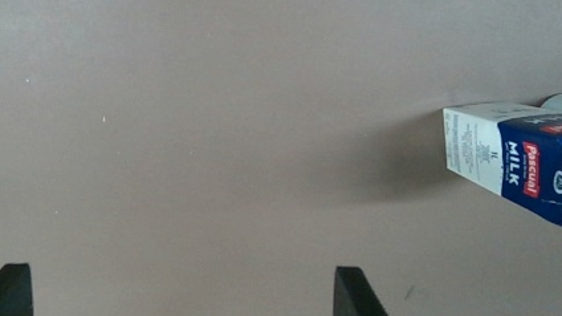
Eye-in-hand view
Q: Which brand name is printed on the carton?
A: Pascual
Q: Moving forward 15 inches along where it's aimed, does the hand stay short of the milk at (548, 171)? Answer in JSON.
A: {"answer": false}
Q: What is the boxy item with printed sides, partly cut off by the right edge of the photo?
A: A milk carton
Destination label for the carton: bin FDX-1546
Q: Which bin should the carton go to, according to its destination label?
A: The carton should go to bin FDX-1546.
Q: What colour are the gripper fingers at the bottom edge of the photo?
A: The gripper fingers are black.
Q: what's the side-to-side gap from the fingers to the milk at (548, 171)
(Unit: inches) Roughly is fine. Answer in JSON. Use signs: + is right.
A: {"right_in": 11}
